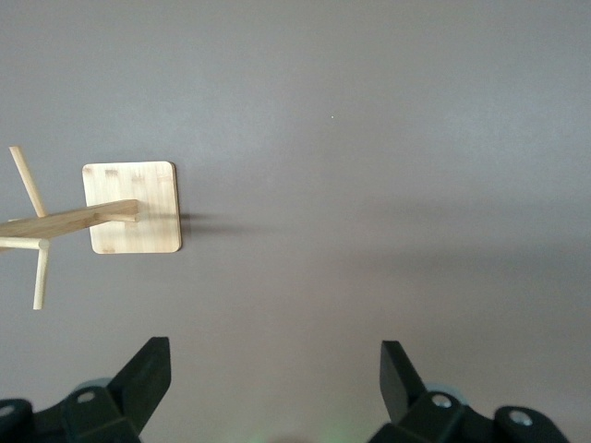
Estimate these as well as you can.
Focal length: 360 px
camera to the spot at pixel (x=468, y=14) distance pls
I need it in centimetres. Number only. 56.4
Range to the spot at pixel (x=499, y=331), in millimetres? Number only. 652
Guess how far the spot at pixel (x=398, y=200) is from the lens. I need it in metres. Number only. 0.618
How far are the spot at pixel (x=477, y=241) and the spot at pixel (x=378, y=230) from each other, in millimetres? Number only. 177
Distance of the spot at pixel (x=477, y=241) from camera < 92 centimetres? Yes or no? yes
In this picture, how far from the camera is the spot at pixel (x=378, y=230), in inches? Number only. 24.7
